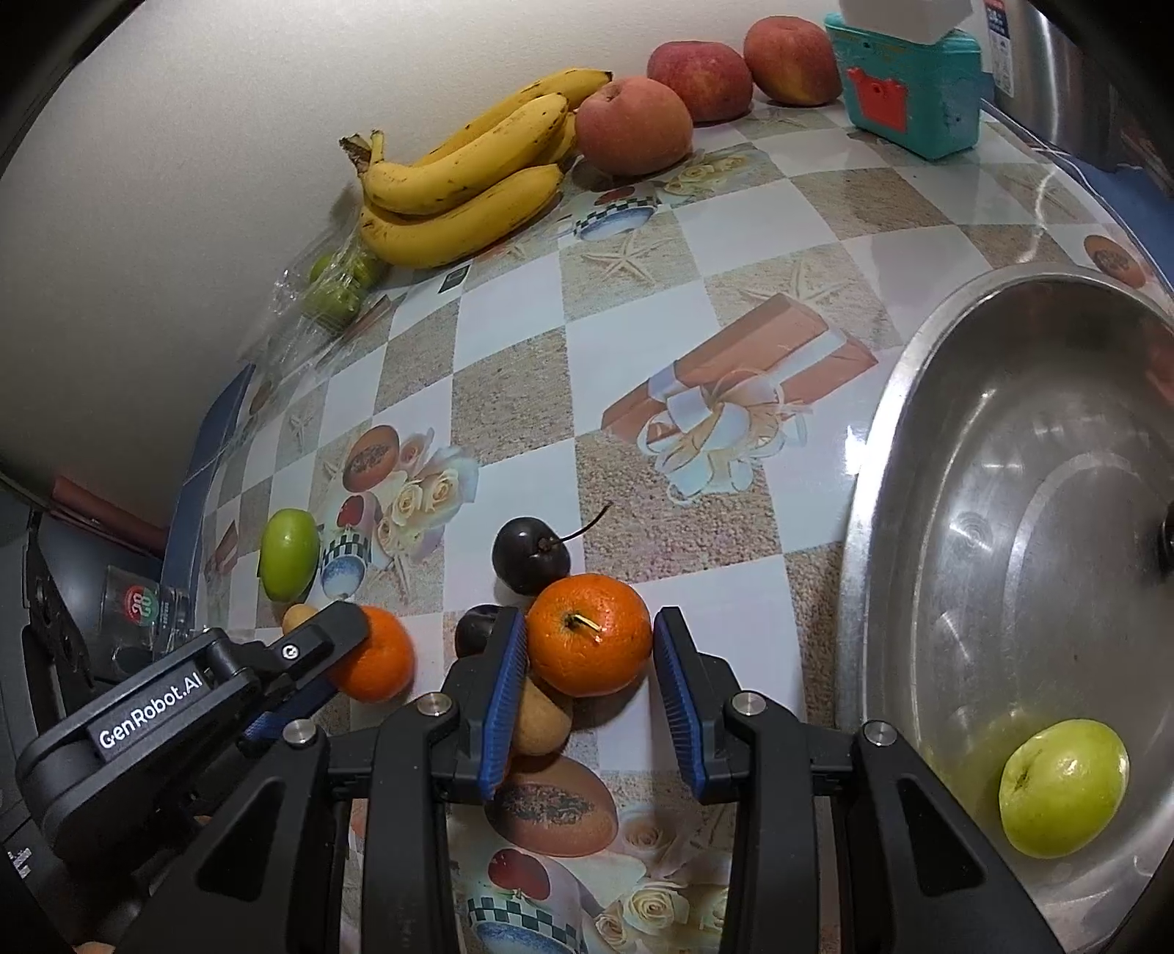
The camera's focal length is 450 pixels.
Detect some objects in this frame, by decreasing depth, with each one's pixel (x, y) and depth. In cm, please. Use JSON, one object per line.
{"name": "clear plastic bag", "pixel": [328, 284], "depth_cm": 28.8}
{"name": "yellow banana bunch", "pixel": [447, 238], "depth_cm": 25.1}
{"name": "yellow banana bunch", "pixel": [441, 186], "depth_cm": 22.5}
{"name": "dark cherry", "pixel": [527, 555], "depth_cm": 14.4}
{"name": "dark cherry", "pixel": [472, 632], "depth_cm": 13.2}

